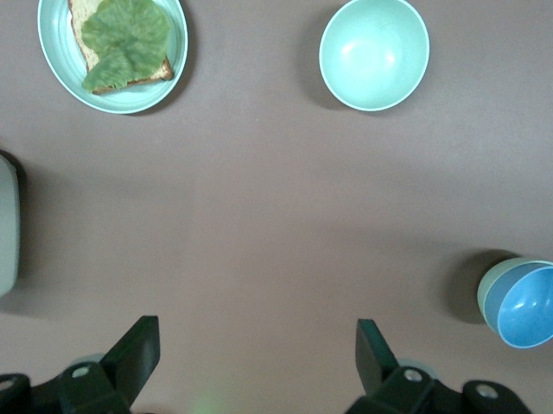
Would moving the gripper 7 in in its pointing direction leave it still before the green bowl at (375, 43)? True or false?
true
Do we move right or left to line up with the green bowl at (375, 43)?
Pretty sure it's right.
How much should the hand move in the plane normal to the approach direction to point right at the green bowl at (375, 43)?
Move 5.5 in to the right and 10.3 in up.
